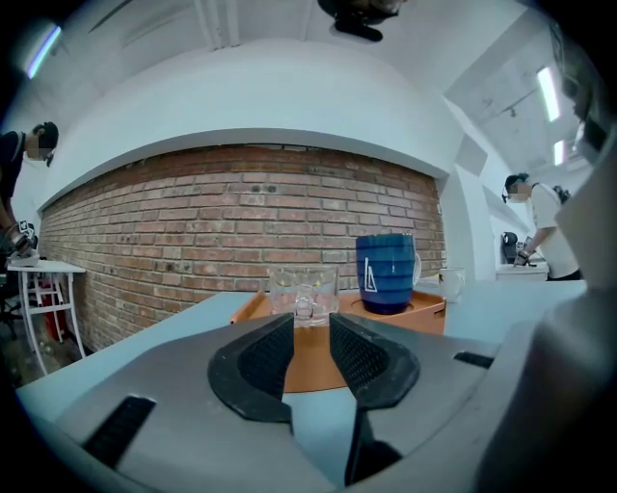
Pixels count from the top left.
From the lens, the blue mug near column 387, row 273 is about 14.5 cm away.
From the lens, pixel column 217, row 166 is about 56.0 cm away.
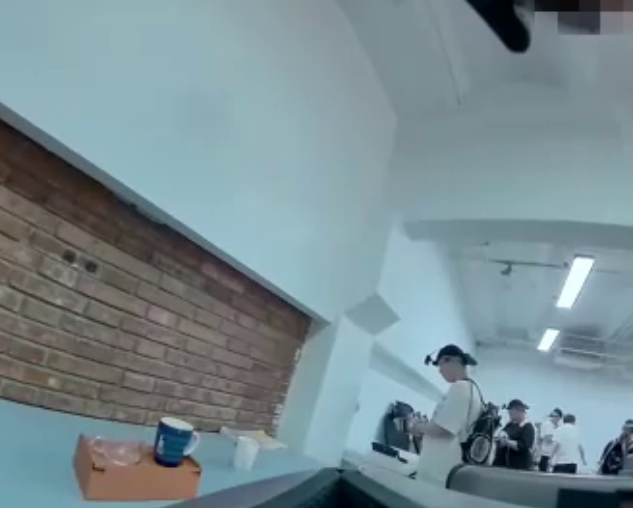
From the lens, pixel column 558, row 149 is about 135.4 cm away.
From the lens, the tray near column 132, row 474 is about 38.3 cm away.
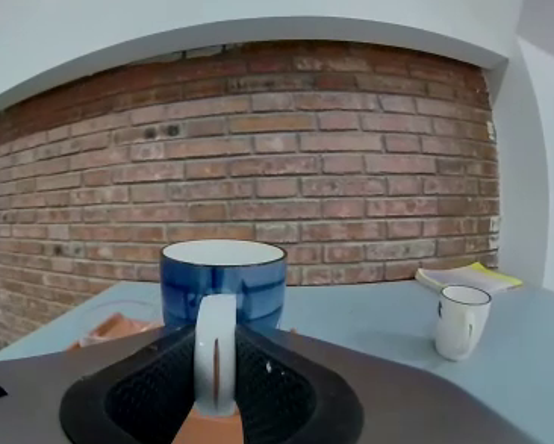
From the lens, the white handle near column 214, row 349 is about 9.1 cm away.
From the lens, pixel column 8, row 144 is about 47.9 cm away.
